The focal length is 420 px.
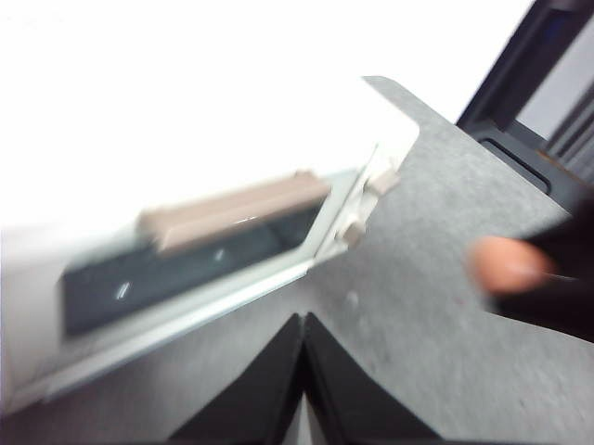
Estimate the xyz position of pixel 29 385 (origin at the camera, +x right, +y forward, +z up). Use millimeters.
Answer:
(-191, 293, -113)

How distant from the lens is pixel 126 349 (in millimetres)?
341

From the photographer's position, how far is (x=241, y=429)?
0.227 feet

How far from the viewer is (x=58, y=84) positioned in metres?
0.27

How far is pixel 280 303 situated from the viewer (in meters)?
0.47

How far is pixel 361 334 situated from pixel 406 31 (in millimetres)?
870

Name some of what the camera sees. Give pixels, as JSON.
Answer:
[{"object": "egg", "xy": [506, 265]}]

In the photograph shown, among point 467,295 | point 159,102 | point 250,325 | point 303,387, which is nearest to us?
point 303,387

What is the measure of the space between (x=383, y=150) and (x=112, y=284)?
248mm

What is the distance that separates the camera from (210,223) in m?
0.25

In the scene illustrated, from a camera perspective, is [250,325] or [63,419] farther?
[250,325]

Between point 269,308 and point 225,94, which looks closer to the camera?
point 225,94

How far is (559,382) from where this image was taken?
522mm

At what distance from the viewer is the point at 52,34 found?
31.1 centimetres

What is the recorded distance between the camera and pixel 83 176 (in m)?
0.22

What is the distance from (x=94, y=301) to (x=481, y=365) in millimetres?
427

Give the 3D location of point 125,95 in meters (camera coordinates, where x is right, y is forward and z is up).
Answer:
(-0.120, 0.284, 0.085)

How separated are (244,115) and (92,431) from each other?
0.873 ft
